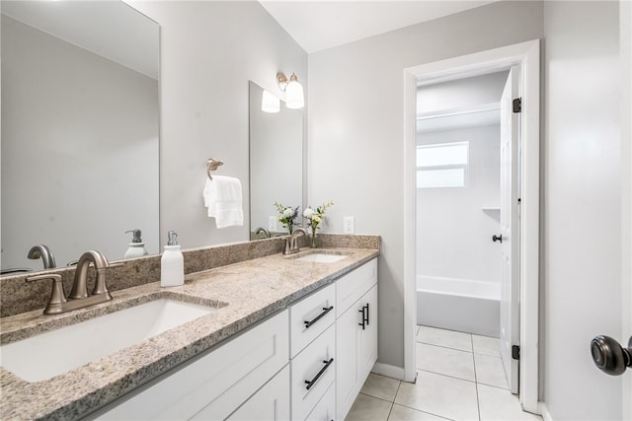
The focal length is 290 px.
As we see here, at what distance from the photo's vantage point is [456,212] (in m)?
3.48

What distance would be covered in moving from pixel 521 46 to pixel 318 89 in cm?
132

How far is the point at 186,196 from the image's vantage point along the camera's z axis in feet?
4.30

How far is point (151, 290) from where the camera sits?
1013 millimetres

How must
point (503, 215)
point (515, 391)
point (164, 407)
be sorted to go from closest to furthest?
point (164, 407), point (515, 391), point (503, 215)

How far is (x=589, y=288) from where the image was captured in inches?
41.9

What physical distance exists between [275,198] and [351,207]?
580mm

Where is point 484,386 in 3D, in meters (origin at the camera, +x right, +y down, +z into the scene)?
(1.09, 1.14, 1.88)

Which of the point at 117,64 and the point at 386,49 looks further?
the point at 386,49

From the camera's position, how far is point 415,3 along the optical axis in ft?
5.82

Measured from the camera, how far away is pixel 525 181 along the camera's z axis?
1.65 meters

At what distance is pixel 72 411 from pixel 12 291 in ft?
1.92

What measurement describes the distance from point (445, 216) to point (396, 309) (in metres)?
1.94

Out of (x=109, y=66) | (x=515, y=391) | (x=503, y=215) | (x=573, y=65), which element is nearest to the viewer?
(x=109, y=66)

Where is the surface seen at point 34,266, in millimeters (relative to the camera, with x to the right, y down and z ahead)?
(-829, 166, 853)

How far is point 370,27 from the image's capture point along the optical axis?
200 cm

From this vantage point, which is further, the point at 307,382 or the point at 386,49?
the point at 386,49

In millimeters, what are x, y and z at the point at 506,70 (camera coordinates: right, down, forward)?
(1624, -1198, 2477)

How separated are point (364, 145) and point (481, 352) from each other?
1.89 meters

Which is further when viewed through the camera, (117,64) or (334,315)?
(334,315)

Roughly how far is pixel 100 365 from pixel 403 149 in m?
1.89

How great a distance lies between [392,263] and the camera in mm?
2020

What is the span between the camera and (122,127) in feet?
3.50
